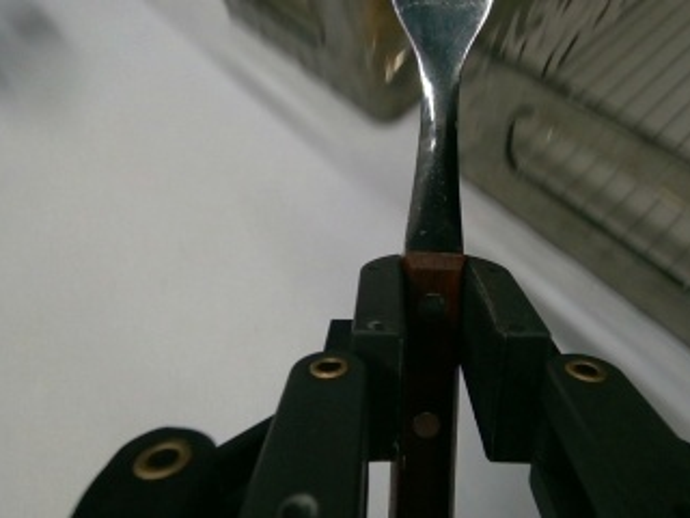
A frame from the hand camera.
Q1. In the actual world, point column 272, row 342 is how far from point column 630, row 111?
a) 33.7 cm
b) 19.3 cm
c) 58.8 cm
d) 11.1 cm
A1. b

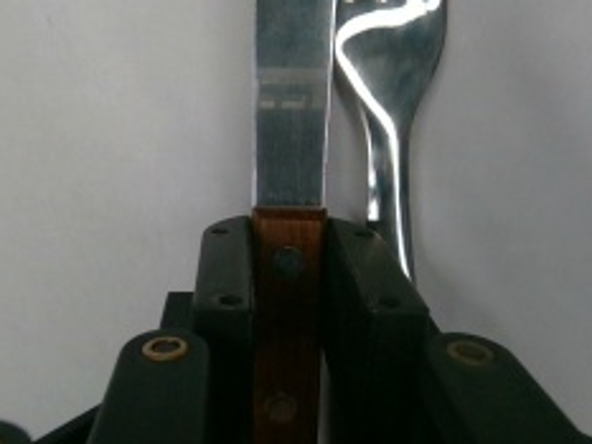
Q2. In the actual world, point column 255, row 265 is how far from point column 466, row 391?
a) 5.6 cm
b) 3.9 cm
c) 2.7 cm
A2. b

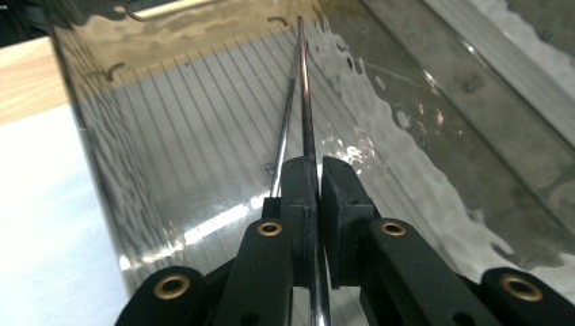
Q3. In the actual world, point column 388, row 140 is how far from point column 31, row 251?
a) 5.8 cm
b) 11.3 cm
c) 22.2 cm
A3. c

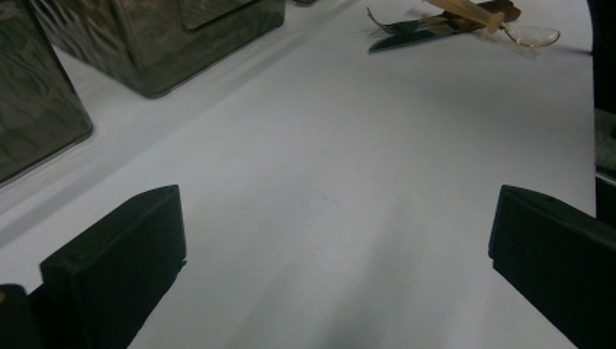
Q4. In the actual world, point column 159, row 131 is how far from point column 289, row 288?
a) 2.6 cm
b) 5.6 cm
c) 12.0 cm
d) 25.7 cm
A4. c

